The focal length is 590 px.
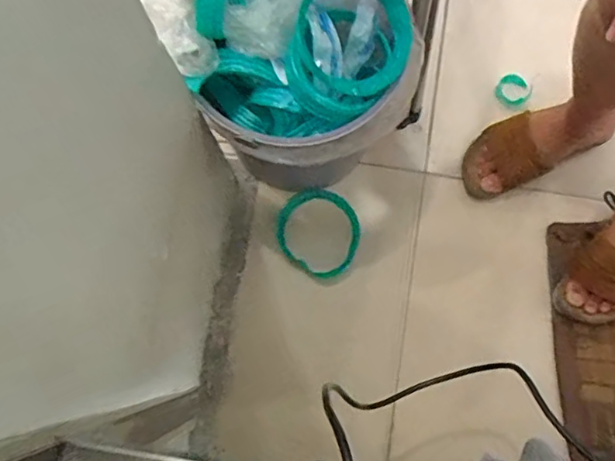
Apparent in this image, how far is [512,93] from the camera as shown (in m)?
0.934

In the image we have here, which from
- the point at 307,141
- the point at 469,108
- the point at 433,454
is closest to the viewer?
the point at 307,141

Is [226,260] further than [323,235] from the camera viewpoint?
No

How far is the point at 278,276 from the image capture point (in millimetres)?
885

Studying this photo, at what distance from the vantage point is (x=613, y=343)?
0.846 meters

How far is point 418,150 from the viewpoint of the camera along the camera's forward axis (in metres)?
0.929

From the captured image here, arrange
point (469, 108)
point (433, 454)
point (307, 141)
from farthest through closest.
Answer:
1. point (469, 108)
2. point (433, 454)
3. point (307, 141)

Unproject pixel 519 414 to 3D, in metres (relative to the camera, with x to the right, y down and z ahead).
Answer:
(0.261, 0.226, 0.720)

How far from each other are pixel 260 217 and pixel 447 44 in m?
0.425

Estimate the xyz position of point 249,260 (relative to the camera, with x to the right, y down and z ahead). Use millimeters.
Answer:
(-87, 45, 892)

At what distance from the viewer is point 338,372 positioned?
2.737 feet

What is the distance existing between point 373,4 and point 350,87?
0.098 metres

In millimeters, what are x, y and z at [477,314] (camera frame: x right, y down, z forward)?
(250, 123, 866)

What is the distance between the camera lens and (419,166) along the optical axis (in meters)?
0.923

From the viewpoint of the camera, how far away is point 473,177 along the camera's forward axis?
88.9 centimetres

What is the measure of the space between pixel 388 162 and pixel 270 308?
11.40 inches

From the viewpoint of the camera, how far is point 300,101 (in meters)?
0.631

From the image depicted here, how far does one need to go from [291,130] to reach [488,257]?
389 mm

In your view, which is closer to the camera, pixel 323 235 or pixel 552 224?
pixel 552 224

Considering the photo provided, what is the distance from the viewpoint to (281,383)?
0.838 metres

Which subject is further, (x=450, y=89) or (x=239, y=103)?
(x=450, y=89)

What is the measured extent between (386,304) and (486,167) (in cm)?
25.7

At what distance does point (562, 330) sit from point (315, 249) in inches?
15.97
